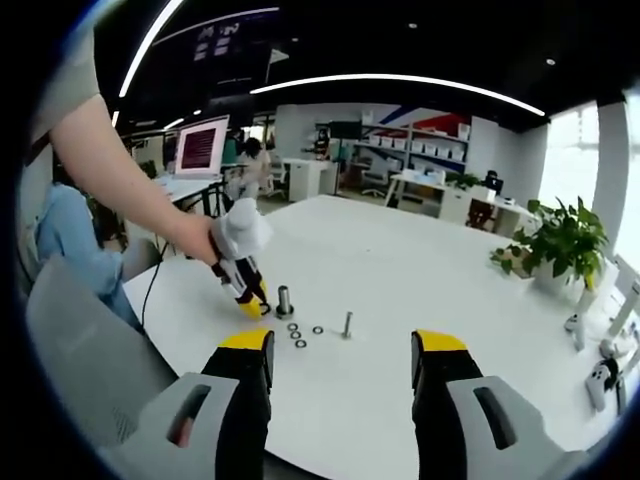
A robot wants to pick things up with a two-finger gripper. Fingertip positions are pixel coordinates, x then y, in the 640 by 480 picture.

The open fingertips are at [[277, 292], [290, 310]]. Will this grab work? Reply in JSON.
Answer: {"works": true}

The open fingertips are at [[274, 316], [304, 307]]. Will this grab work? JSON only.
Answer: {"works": false, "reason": "misses"}

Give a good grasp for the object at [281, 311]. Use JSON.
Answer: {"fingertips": [[270, 307], [299, 299]]}

